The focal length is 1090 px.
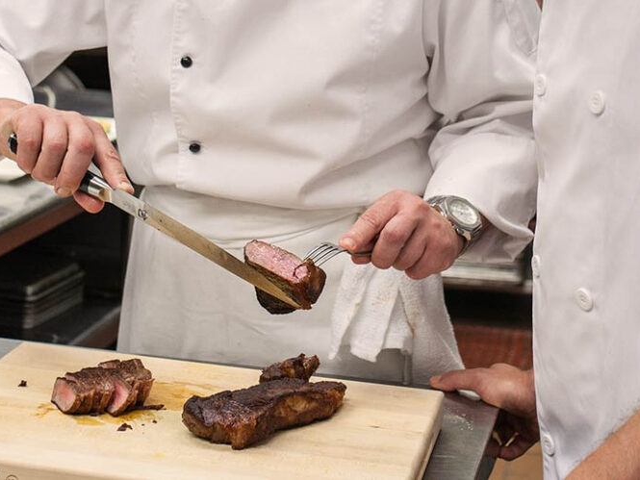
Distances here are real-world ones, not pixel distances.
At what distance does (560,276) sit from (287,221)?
0.54m

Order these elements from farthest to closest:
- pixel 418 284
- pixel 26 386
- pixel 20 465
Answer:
pixel 418 284
pixel 26 386
pixel 20 465

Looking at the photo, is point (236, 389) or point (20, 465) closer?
point (20, 465)

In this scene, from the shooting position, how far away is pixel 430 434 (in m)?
1.44

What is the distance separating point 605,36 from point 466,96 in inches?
19.0

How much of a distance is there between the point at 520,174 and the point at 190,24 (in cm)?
60

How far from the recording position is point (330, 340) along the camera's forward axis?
1869mm

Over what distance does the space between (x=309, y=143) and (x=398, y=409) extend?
496mm

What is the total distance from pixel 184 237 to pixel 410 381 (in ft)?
1.75

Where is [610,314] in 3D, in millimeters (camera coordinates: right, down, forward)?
(369, 94, 1386)

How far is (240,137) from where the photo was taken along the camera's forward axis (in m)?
1.80

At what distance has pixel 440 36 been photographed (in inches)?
70.7

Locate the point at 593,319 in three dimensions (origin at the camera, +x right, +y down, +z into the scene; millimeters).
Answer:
(355, 104, 1418)

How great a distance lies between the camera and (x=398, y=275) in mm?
1789

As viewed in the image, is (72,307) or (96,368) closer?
(96,368)

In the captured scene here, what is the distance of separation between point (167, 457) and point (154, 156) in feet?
2.27

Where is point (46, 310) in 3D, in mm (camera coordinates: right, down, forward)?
(-799, 205, 3189)

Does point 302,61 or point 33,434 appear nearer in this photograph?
point 33,434

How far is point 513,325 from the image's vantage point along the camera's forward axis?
4844mm

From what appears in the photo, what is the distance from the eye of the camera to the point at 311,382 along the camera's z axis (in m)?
1.53

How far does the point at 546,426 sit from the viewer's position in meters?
1.56

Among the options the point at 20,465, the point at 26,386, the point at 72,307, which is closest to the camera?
the point at 20,465

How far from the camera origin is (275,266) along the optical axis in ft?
5.02
